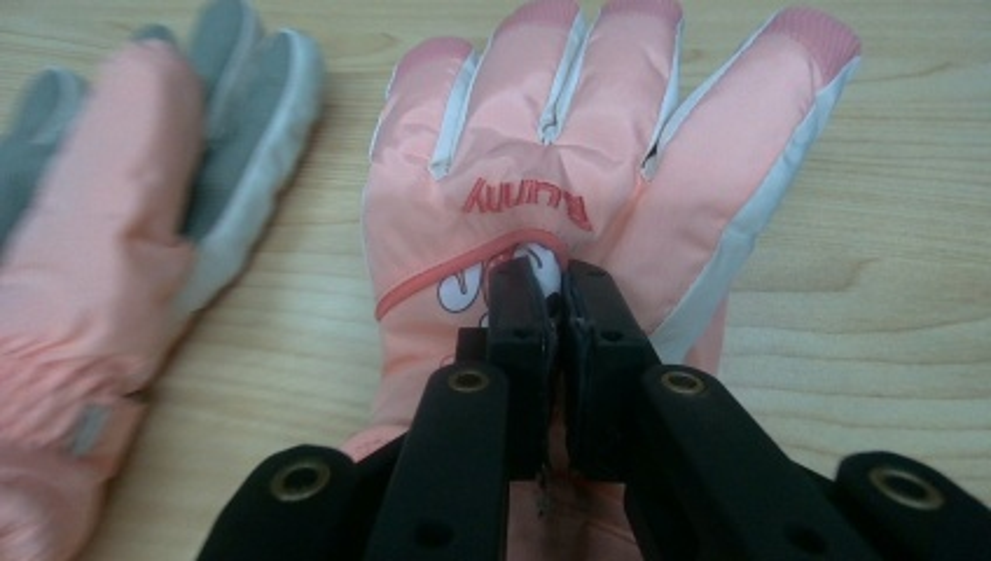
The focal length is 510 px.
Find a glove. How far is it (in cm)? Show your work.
Pixel: (548, 160)
Endpoints: (366, 215), (750, 247)
Apparent span = √((750 − 366)² + (247 − 215)²) = 385 px
Physical span ≈ 10.0 cm
Distance from the camera = focal length × physical span ÷ apparent span = 510 × 10.0 ÷ 385 = 13.2 cm
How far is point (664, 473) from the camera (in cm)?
6.3
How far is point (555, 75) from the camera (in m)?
0.140
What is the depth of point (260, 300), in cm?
17.0
